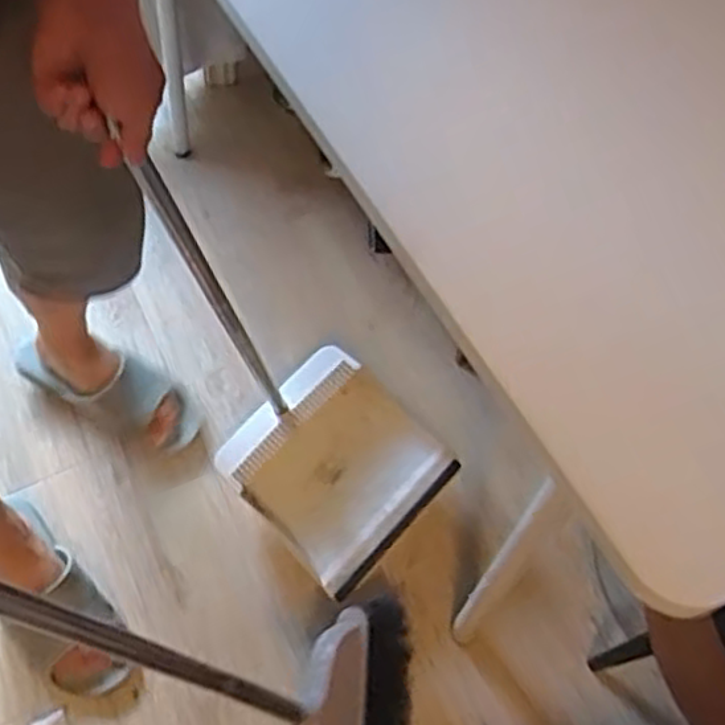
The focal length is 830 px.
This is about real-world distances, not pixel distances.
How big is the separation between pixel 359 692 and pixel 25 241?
1.904 feet

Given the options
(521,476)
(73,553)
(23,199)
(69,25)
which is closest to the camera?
(69,25)

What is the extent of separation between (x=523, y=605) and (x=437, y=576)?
11.6cm

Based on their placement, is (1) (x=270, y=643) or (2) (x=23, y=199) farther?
(1) (x=270, y=643)

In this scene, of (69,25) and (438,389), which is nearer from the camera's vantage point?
(69,25)

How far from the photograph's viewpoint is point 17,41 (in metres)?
0.606

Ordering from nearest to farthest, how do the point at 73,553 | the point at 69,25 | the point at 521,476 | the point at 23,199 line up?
the point at 69,25, the point at 23,199, the point at 73,553, the point at 521,476

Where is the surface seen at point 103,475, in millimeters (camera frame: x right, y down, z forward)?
(-369, 157, 1195)

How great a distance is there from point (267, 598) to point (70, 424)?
0.384 metres

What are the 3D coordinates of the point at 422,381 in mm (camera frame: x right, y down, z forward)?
(92, 26, 1308)

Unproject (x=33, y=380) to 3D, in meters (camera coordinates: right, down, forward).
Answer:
(-0.491, 0.024, 1.231)

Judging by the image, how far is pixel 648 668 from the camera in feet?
3.613

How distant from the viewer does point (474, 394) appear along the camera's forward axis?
1.286 metres

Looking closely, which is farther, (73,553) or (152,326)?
(152,326)

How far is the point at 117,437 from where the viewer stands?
1.222 metres

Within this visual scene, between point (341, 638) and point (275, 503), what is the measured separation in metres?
0.216

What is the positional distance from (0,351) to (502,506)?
2.556 ft

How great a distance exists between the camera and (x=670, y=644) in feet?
2.697

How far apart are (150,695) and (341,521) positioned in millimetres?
306

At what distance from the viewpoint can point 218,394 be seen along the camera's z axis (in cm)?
126.5

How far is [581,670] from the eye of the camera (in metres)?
1.114

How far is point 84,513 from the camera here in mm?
1155

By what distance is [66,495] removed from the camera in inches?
46.08
